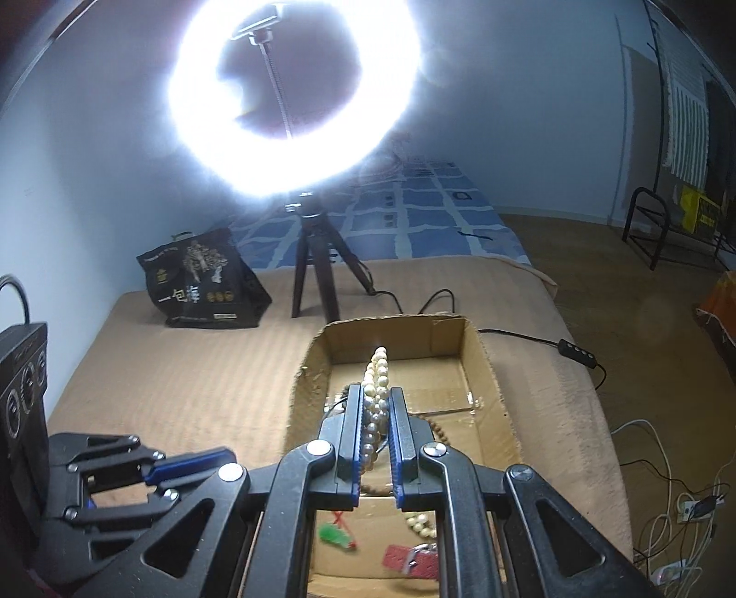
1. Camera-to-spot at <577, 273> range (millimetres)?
980
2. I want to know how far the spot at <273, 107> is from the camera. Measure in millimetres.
216
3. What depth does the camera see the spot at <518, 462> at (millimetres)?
172
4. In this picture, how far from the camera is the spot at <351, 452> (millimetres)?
77
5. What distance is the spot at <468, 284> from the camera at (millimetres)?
435
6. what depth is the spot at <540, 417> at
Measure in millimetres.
252
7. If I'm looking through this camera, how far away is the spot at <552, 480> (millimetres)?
197
